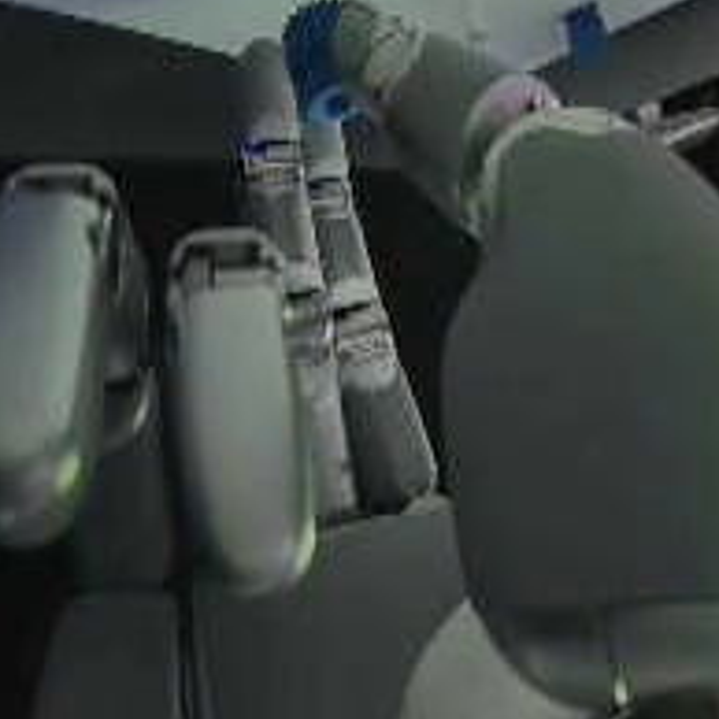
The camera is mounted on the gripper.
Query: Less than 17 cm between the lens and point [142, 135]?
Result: no
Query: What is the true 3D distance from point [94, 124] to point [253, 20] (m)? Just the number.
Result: 0.104
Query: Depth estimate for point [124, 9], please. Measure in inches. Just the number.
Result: 5.0
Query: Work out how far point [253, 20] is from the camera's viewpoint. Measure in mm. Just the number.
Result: 156
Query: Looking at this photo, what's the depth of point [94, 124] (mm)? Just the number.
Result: 210
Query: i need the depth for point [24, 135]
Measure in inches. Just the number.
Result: 7.6
